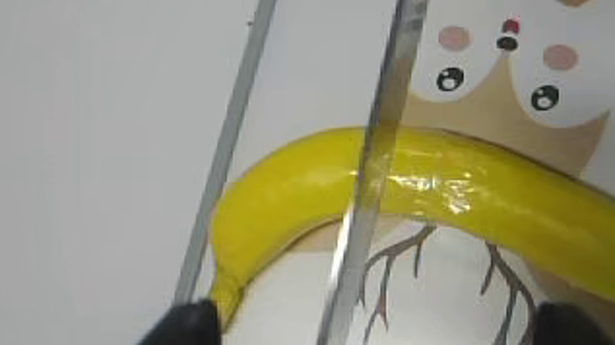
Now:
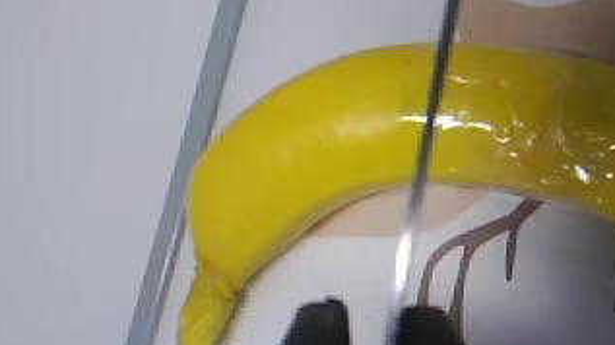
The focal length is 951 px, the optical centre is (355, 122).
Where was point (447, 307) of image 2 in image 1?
[377, 296]
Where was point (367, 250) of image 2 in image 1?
[322, 261]
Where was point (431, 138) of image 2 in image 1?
[363, 184]
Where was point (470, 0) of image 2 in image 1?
[392, 97]
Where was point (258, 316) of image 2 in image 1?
[255, 304]
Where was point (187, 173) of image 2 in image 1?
[207, 210]
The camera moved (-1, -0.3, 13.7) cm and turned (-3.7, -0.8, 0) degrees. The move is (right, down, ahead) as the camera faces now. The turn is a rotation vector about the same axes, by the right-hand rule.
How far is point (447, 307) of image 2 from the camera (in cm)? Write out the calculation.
Match in image 1: (377, 296)
Lens distortion: small
Without the rotation = (377, 296) rotated by (3.7, 0.8, 0) degrees = (390, 233)
Shift in y = 233 - 307 = -74 px
Pixels from centre = 233 - 122 = 111 px
Depth = (focal length · move down - pixels from centre · move ahead) / shift = (951 · (-0.3) - 111 · 13.7) / (-74) = (-285.3 - 1520.7) / (-74) = -1806 / (-74) = 24.4 cm
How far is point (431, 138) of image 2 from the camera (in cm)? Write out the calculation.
Match in image 1: (363, 184)
Lens distortion: small
Without the rotation = (363, 184) rotated by (3.7, 0.8, 0) degrees = (376, 123)
Shift in x = 376 - 431 = -55 px
Pixels from centre = 376 - 355 = 21 px
Depth = (focal length · move right - pixels from centre · move ahead) / shift = (951 · (-1) - 21 · 13.7) / (-55) = (-951 - 287.7) / (-55) = -1238.7 / (-55) = 22.5 cm
